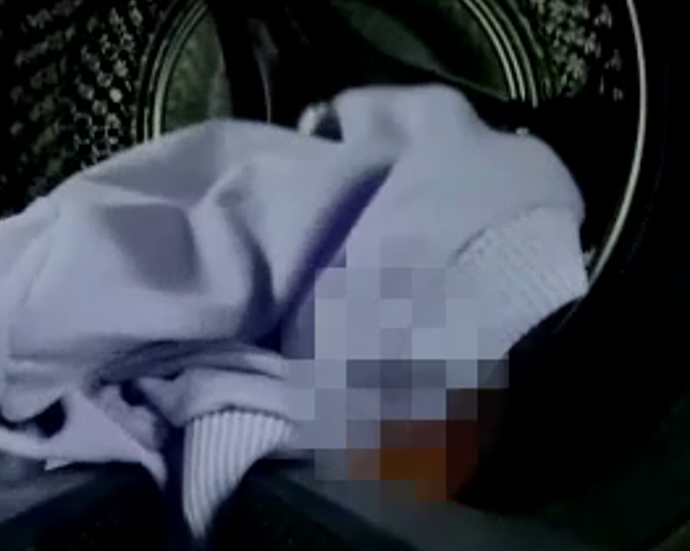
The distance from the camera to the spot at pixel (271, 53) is 47.5 cm.
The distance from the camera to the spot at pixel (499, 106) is 47.2 cm.
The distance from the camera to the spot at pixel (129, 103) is 44.5 cm.
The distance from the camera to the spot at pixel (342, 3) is 43.7 cm.
